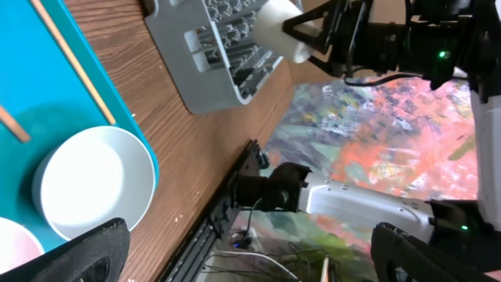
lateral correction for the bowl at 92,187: Left
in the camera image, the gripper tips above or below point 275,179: Below
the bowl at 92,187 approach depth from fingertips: 166 mm
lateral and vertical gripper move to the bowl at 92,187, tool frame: 182 mm left, 103 mm down
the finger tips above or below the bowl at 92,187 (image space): Below
